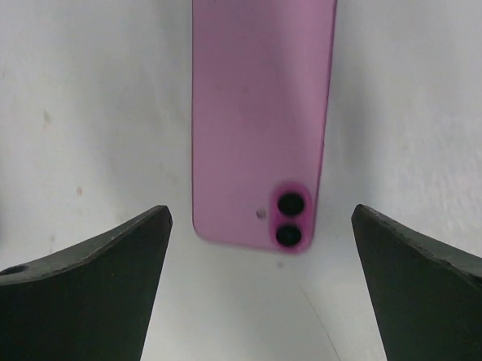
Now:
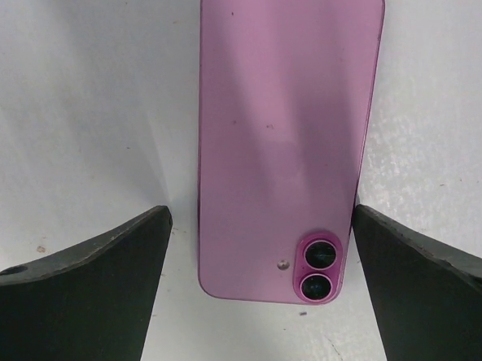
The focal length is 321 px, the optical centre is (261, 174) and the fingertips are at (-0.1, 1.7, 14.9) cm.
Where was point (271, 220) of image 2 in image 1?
[249, 172]
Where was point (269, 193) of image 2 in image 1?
[247, 148]
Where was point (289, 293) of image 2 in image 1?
[266, 240]
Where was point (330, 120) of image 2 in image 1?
[296, 84]
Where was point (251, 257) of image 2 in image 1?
[233, 205]
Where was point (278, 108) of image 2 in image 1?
[254, 74]
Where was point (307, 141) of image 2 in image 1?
[277, 102]
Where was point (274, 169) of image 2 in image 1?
[251, 127]
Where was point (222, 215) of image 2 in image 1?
[211, 167]
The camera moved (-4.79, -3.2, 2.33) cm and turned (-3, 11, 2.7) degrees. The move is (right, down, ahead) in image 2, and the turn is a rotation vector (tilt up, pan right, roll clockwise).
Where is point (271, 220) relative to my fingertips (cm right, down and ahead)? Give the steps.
In image 1: (249, 172)
Lens distortion: small
With the camera's turn undone = (249, 172) rotated by (3, -11, -2.7) degrees = (186, 157)
Shift in x = 186 - 271 = -85 px
Pixels from centre = 186 - 261 = -75 px
Depth = (focal length · move right - pixels from centre · move ahead) / shift = (321 · (-4.79) - (-75) · 2.33) / (-85) = (-1537.59 - (-174.75)) / (-85) = -1362.84 / (-85) = 16.0 cm
Right of the camera = (x - centre x) · depth / focal length = (271 - 261) · 16.0 / 321 = 0.5 cm
Down from the camera = (y - centre y) · depth / focal length = (220 - 174) · 16.0 / 321 = 2.3 cm
From the fingertips = (right, down, depth) - fingertips = (0.5, 2.3, 16.0) - (-0.1, 1.7, 14.9) = (0.6, 0.6, 1.1) cm
Would closing now pinch that exact spot? maybe
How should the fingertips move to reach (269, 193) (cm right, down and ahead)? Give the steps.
In image 1: (247, 148)
Lens distortion: small
With the camera's turn undone = (247, 148) rotated by (3, -11, -2.7) degrees = (182, 132)
Shift in x = 182 - 269 = -87 px
Pixels from centre = 182 - 261 = -79 px
Depth = (focal length · move right - pixels from centre · move ahead) / shift = (321 · (-4.79) - (-79) · 2.33) / (-87) = (-1537.59 - (-184.07)) / (-87) = -1353.52 / (-87) = 15.6 cm
Right of the camera = (x - centre x) · depth / focal length = (269 - 261) · 15.6 / 321 = 0.4 cm
Down from the camera = (y - centre y) · depth / focal length = (193 - 174) · 15.6 / 321 = 0.9 cm
From the fingertips = (right, down, depth) - fingertips = (0.4, 0.9, 15.6) - (-0.1, 1.7, 14.9) = (0.5, -0.8, 0.7) cm
Would closing now pinch that exact spot? maybe
